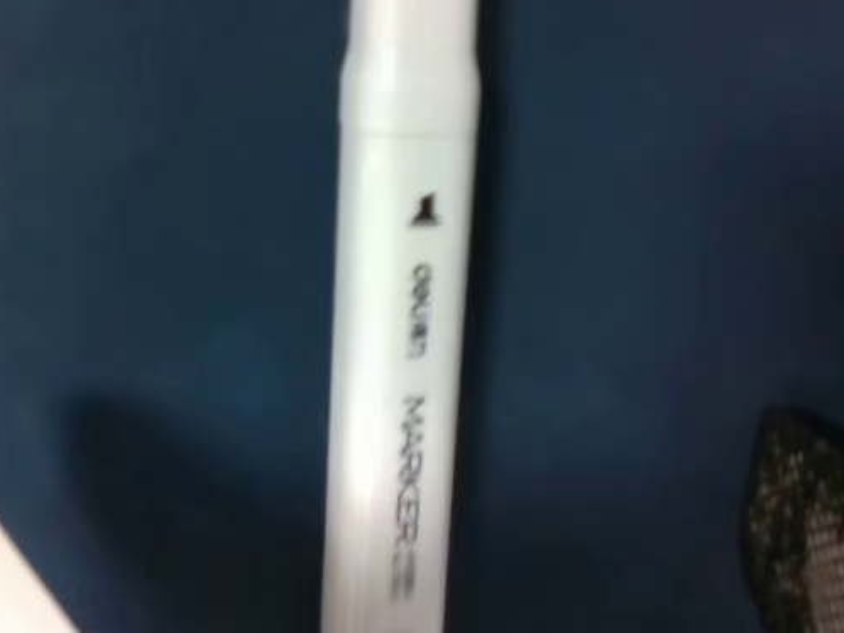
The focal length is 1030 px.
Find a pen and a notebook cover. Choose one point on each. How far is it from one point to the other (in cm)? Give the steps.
Pen: pixel (410, 246), depth ≈ 12.2 cm
Notebook cover: pixel (82, 159), depth ≈ 13.8 cm
Offset across the image ≈ 4.4 cm
Depth offset = 13.8 − 12.2 = 1.6 cm
Straight-line distance = √(offset across the image² + depth offset²) = √(4.4² + 1.6²) = 4.7 cm
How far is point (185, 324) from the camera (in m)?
0.145
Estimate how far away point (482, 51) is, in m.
0.132
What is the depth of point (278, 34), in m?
0.132
